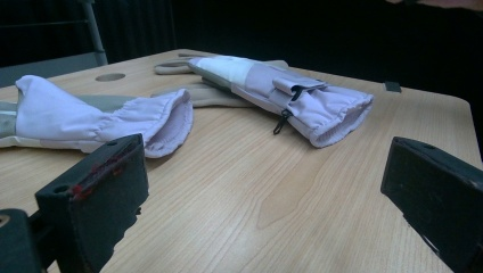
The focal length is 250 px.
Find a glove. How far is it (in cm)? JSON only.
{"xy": [324, 109], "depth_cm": 24.5}
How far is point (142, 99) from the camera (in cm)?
26.2
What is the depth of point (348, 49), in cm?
51.4
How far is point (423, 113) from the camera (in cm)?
31.4
